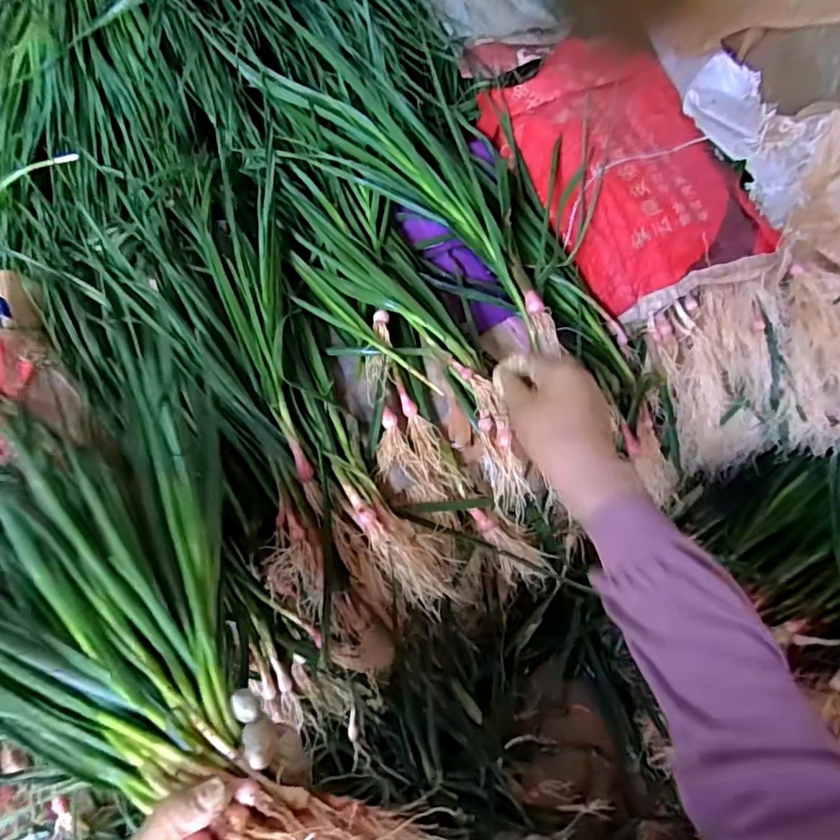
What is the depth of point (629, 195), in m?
0.577
